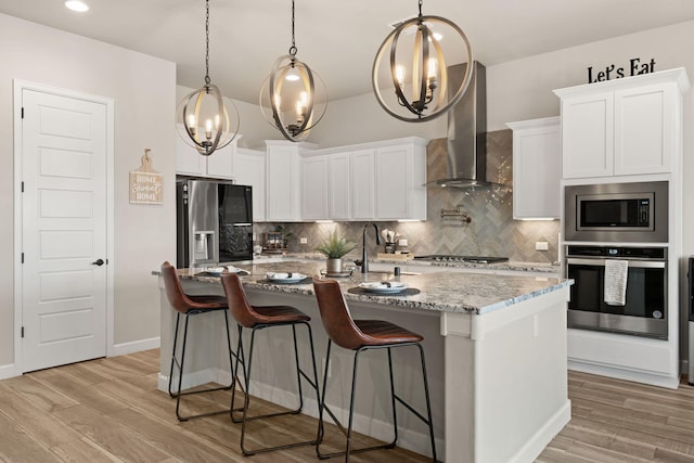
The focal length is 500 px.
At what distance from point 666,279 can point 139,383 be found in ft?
13.8

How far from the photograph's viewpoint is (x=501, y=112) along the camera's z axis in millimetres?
5336

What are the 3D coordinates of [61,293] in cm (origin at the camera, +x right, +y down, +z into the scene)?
(-254, 55, 444)

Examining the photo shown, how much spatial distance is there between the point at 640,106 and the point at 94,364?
16.8 feet

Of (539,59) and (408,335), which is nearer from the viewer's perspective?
(408,335)

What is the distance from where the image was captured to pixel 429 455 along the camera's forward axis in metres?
2.66

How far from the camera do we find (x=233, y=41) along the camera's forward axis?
4.70 meters

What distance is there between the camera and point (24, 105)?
4.20 meters

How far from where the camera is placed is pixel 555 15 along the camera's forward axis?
410 centimetres

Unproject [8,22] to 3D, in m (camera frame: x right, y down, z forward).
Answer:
(-2.78, -1.72, 4.11)

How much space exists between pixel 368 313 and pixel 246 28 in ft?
9.45

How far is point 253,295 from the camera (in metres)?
3.61

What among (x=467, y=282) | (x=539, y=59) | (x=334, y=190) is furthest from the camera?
(x=334, y=190)

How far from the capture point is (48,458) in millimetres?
2682

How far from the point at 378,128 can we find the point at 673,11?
10.8ft

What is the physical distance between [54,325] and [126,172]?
1.53 meters

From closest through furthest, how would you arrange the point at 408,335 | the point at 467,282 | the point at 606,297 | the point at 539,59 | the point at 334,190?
the point at 408,335
the point at 467,282
the point at 606,297
the point at 539,59
the point at 334,190

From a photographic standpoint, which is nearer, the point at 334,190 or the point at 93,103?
the point at 93,103

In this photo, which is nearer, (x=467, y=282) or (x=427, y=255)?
(x=467, y=282)

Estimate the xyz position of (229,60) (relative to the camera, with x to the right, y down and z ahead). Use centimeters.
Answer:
(-122, -178, 520)

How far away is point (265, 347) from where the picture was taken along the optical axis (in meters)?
3.51

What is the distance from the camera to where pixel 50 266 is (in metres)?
4.37

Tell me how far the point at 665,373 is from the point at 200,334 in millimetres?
3598
